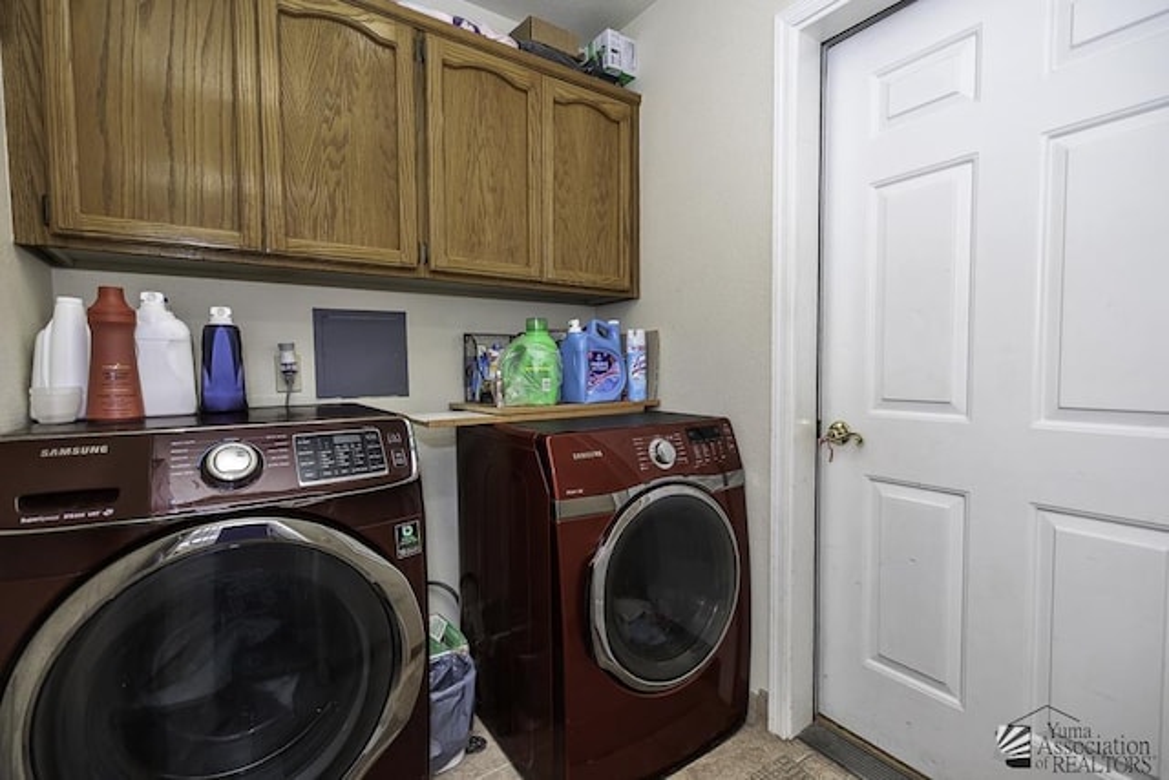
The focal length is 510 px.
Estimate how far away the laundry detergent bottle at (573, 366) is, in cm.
182.9
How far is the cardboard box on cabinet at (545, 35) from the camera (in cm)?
177.6
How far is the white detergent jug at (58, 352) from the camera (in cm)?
116.8
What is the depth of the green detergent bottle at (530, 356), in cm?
175.4
